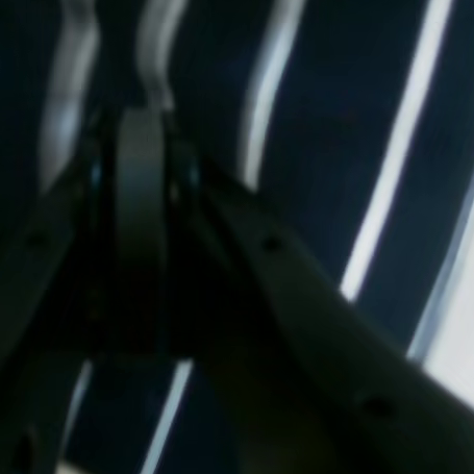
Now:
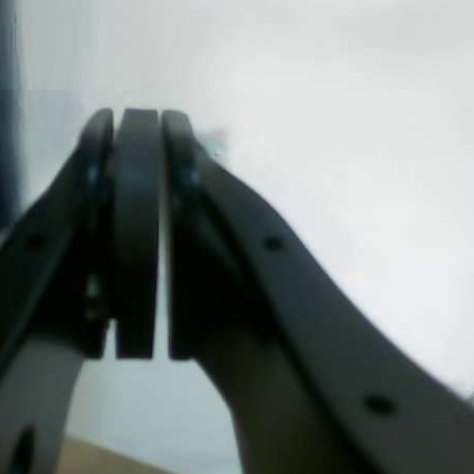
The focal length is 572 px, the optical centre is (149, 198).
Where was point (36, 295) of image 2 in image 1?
on the gripper
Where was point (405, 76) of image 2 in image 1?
out of view
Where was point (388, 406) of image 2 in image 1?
on the gripper
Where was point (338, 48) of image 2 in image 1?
out of view
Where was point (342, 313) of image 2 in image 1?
on the gripper
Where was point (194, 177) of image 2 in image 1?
on the gripper
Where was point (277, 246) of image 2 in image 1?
on the gripper
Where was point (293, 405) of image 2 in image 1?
on the gripper
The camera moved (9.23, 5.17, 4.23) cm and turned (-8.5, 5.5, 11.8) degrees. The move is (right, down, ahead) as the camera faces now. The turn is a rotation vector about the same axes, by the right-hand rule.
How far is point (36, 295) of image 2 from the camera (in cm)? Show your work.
Match in image 1: it moves with the camera, so can't triangulate
Estimated depth ≈ 7.2 cm
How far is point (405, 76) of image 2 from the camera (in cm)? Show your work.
Match in image 1: out of view, so can't triangulate
Estimated depth ≈ 13.5 cm
